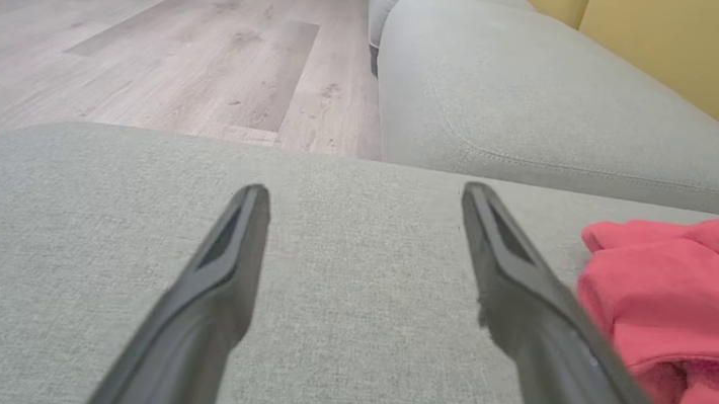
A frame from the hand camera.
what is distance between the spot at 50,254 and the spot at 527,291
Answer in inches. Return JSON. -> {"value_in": 11.3}
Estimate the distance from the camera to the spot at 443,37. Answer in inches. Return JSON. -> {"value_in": 39.1}
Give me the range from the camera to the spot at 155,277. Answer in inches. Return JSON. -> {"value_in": 10.9}
